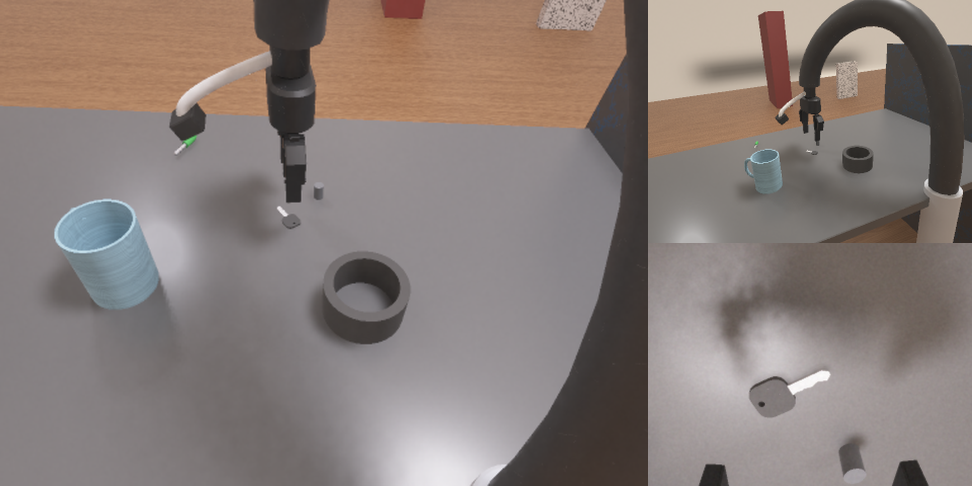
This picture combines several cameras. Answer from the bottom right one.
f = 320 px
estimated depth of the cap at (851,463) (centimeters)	19.2
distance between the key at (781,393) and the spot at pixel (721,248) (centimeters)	8.5
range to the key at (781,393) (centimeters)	18.0
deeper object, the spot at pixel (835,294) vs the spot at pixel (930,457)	spot at pixel (930,457)
